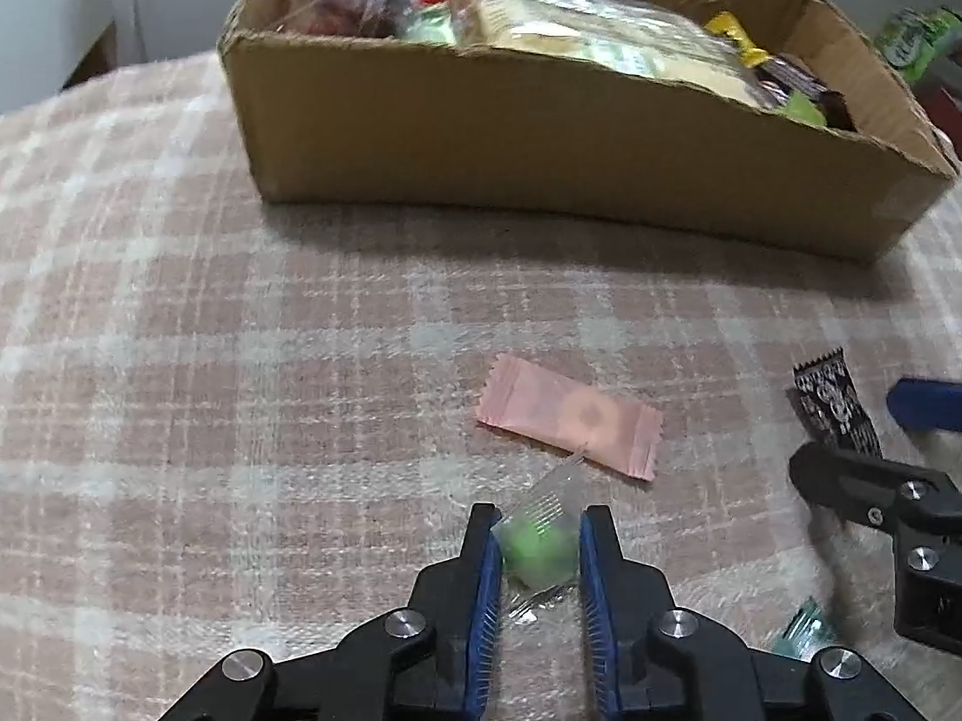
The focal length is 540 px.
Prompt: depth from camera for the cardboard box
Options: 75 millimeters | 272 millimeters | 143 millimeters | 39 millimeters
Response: 143 millimeters

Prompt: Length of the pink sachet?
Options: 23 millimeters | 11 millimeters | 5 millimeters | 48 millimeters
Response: 48 millimeters

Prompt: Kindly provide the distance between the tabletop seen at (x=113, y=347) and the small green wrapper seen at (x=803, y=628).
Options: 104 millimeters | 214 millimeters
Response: 214 millimeters

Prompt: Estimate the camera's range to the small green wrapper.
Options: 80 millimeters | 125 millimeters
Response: 125 millimeters

